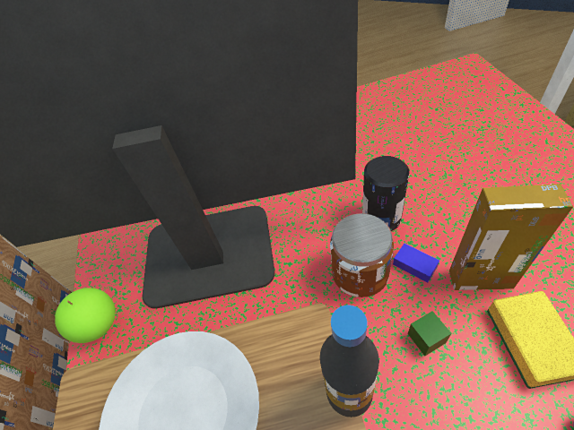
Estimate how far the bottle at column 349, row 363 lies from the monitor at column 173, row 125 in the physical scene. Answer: Approx. 12.6 in.
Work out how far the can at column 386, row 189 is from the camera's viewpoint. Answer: Approx. 21.6 in.
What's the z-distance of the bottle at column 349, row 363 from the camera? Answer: Approx. 13.6 in.
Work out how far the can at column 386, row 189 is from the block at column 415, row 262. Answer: Approx. 4.9 in.
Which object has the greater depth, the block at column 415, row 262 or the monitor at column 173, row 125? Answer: The block.
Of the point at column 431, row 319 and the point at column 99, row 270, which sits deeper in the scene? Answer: The point at column 99, row 270.
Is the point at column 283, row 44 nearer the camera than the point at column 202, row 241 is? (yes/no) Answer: Yes.
